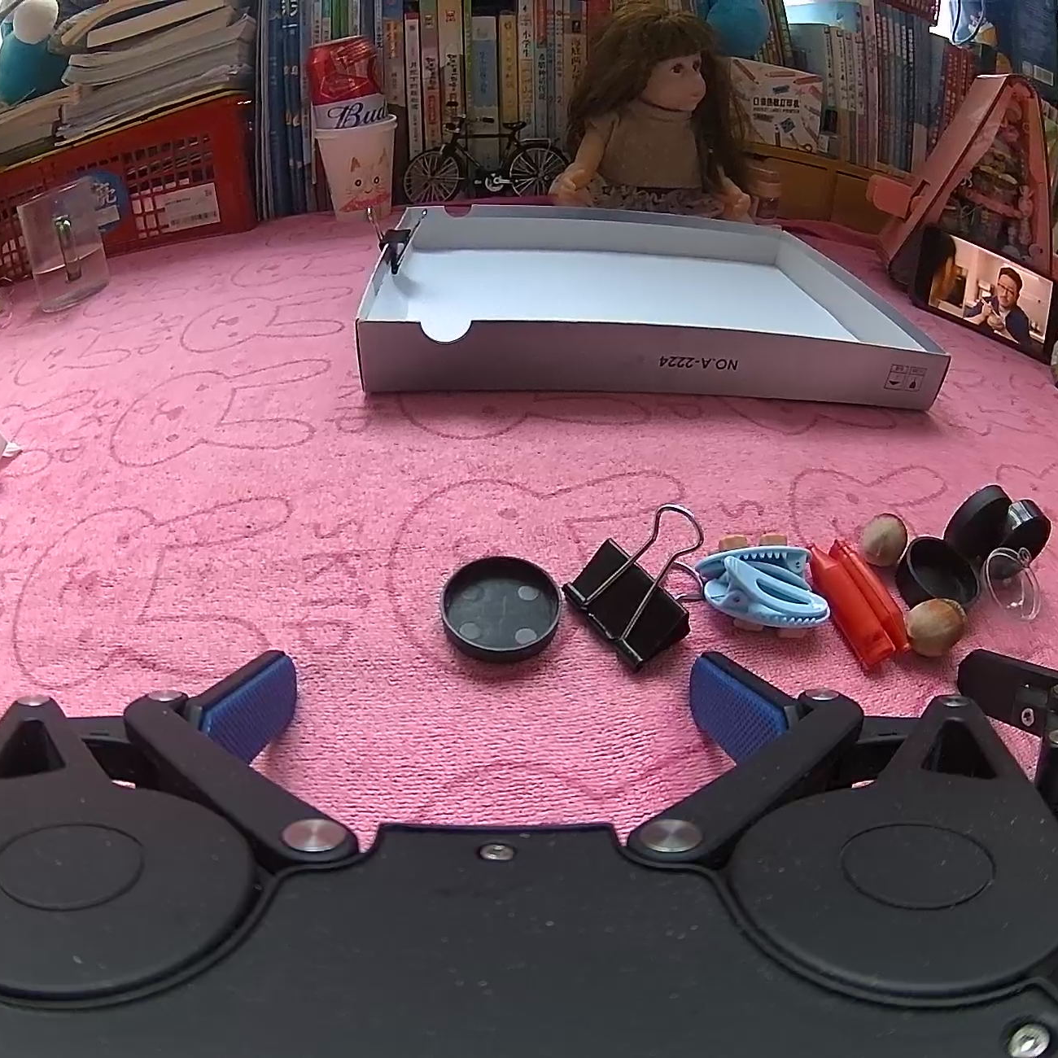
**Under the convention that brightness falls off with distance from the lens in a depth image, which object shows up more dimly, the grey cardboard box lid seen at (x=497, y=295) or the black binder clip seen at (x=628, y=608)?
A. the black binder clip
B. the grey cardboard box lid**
B

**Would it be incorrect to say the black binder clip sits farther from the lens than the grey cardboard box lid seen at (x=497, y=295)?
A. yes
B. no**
A

